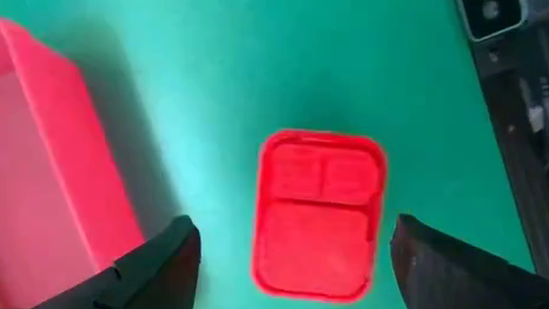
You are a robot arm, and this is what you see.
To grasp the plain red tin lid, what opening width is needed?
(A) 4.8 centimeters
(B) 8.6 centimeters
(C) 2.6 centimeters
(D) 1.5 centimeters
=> (A)
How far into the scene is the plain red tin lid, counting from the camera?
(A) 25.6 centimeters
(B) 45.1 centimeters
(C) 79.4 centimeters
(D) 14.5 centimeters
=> (D)
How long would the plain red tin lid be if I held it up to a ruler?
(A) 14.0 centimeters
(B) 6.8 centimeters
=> (B)
